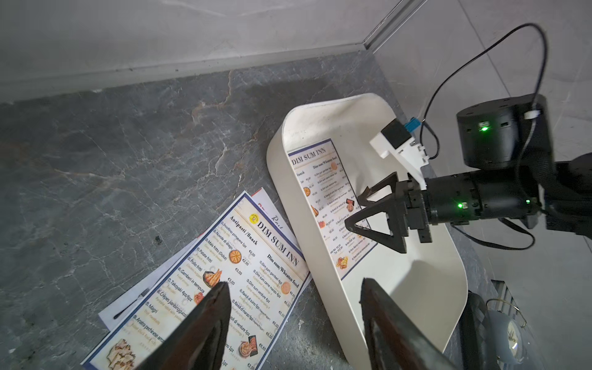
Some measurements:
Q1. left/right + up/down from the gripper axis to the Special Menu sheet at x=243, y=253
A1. Left: 7 cm; down: 11 cm.

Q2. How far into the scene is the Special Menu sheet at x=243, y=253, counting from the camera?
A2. 26 cm.

